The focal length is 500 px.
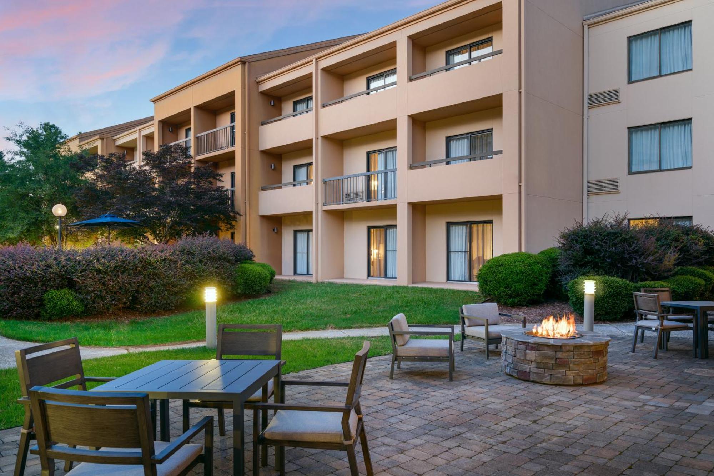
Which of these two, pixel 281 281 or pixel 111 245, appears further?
pixel 281 281

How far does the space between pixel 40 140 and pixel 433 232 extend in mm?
23213

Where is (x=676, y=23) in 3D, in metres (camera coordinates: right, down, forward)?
(10.37, -6.95, 16.11)

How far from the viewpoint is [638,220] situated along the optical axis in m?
16.6

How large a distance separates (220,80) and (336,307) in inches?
608

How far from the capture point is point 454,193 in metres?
16.8

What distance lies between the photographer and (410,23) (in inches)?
703

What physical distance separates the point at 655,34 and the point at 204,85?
19.7 m

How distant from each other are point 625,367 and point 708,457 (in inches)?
135

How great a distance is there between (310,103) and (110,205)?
10048mm

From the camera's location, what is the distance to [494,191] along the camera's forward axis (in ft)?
51.8

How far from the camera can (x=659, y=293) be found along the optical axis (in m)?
9.41

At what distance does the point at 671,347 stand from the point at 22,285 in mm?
14173

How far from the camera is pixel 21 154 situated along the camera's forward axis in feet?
91.4

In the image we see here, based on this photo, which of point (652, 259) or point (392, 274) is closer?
point (652, 259)

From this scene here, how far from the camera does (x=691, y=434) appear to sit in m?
4.61

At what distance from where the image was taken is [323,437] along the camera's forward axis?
3.44 metres

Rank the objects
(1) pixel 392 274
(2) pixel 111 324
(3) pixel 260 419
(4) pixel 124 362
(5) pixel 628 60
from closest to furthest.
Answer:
(3) pixel 260 419 → (4) pixel 124 362 → (2) pixel 111 324 → (5) pixel 628 60 → (1) pixel 392 274

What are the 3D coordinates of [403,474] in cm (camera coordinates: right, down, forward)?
(36, 183, 383)

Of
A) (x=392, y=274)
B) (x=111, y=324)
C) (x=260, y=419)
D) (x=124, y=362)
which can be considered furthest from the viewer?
(x=392, y=274)

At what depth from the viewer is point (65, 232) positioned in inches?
1030

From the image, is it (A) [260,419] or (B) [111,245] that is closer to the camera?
(A) [260,419]

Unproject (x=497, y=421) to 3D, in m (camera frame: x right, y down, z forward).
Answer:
(1.42, 1.86, 5.01)
